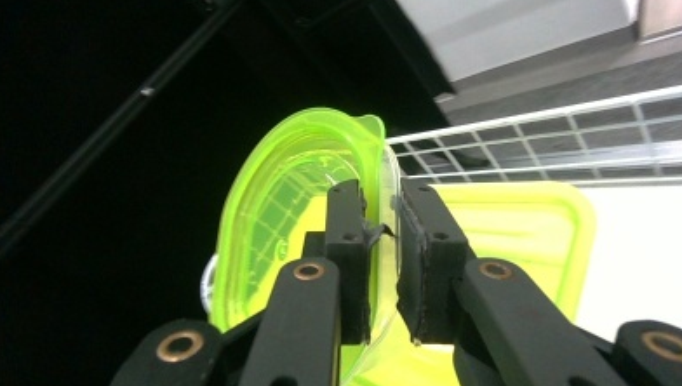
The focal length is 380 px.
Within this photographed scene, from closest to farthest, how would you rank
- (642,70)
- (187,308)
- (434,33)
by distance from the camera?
(187,308) → (642,70) → (434,33)

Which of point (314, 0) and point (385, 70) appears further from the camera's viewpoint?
point (385, 70)

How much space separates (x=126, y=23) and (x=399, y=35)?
0.835 meters

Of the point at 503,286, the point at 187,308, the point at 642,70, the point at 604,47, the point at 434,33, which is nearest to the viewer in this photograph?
the point at 503,286

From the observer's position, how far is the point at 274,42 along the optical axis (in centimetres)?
130.8

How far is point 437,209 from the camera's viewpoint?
0.307ft

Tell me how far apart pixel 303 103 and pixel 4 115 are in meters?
0.845

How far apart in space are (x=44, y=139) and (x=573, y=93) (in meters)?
1.741

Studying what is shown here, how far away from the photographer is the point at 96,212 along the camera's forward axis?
1010 mm

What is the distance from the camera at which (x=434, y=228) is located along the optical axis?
0.085 meters

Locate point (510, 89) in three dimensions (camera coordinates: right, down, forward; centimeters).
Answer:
(77.8, -47.5, 171.2)

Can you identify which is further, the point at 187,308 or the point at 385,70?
the point at 385,70

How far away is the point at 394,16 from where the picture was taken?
1.294 metres

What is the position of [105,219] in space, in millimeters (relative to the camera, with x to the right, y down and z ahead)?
(-637, 73, 1025)

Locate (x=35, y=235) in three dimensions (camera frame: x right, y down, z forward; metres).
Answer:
(-0.746, 0.104, 0.928)

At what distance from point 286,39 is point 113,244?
85.4 centimetres

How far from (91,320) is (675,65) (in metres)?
1.950

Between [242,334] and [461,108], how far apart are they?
195.7 cm

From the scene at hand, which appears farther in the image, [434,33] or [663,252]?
[434,33]

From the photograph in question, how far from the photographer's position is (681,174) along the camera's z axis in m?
0.173

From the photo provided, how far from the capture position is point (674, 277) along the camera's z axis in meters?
0.150

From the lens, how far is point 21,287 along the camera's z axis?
0.918 m

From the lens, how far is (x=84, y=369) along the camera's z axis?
1.016 m
